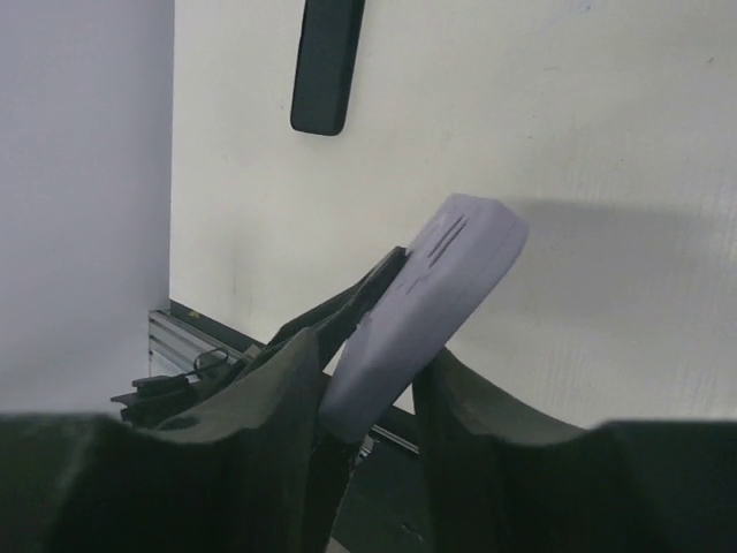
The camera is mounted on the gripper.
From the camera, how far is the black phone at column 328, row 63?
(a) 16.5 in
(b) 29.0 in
(a) 16.5 in
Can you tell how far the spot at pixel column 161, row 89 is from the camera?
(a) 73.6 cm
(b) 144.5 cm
(a) 73.6 cm
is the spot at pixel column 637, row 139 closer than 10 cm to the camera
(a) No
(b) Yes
(a) No
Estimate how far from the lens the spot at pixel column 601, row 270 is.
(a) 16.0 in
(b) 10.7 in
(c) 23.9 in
(b) 10.7 in
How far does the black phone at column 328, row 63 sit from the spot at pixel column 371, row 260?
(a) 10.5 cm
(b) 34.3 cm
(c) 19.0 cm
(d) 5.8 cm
(c) 19.0 cm
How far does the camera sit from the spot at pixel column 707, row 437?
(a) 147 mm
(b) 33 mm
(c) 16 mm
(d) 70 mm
(b) 33 mm
